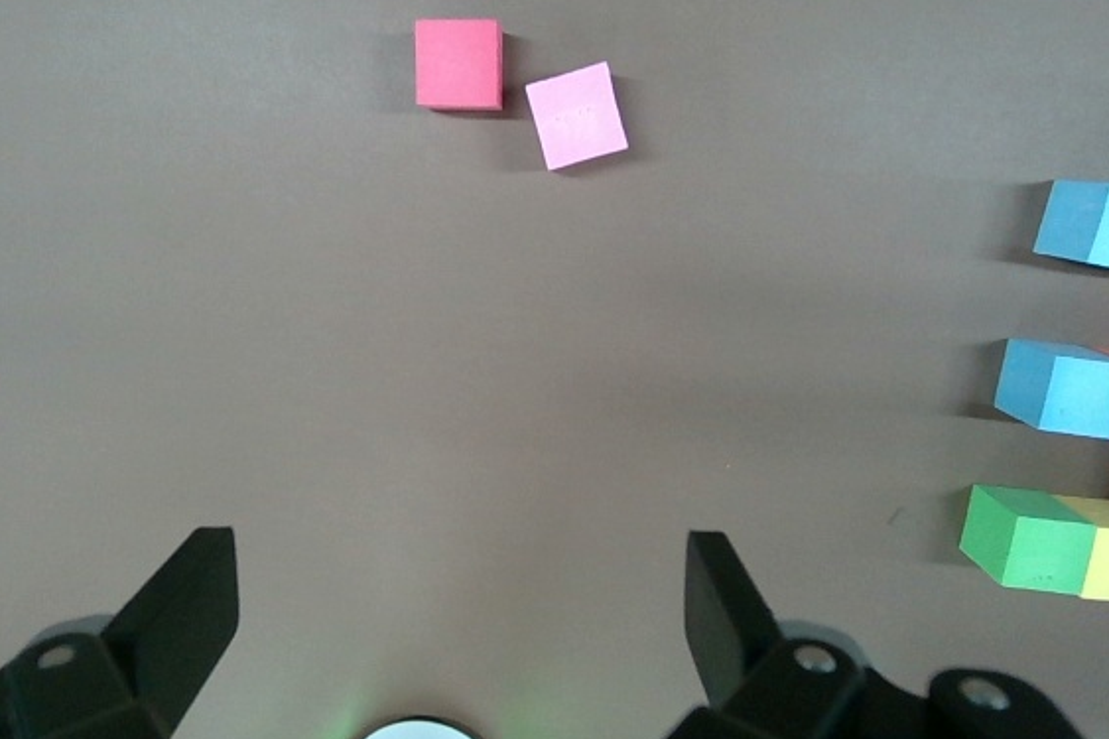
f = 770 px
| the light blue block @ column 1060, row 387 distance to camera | 56.6 centimeters |
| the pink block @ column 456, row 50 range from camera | 54.3 centimeters |
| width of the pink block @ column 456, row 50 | 6.1 centimeters |
